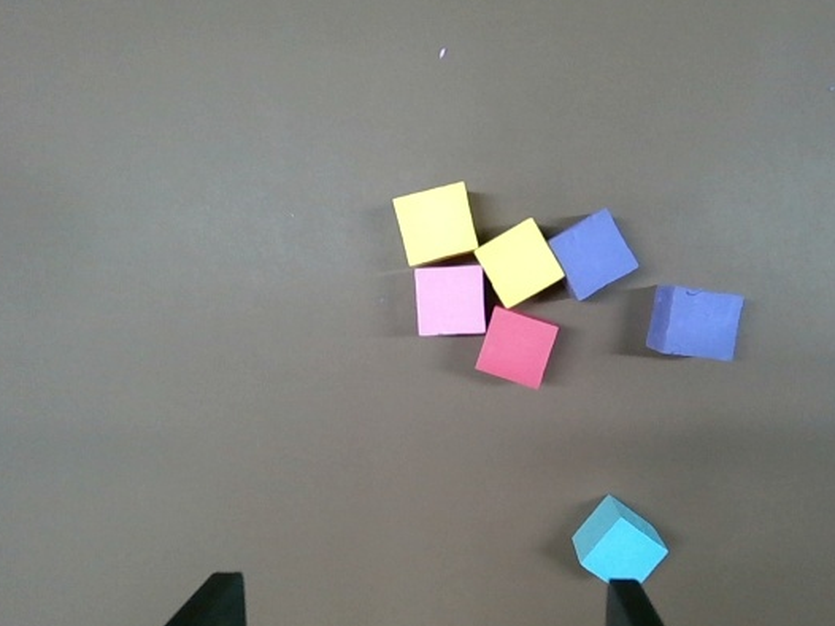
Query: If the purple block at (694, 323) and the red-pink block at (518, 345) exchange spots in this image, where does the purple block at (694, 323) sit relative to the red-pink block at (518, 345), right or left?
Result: left
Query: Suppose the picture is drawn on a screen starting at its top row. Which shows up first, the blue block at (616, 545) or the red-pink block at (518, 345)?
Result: the red-pink block
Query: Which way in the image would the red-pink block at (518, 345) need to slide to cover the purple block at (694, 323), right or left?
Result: right
